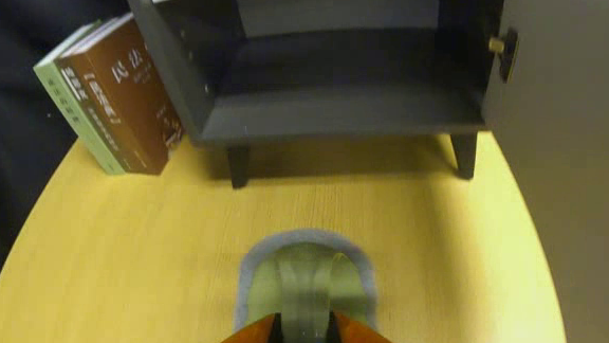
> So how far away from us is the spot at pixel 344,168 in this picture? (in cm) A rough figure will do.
49 cm, roughly.
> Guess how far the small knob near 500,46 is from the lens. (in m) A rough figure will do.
0.27 m.
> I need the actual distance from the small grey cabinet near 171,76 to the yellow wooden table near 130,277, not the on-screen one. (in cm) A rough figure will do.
~31 cm
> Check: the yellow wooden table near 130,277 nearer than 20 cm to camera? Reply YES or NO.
NO
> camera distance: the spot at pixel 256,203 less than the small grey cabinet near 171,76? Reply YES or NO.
NO
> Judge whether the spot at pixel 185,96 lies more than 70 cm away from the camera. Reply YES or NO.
NO
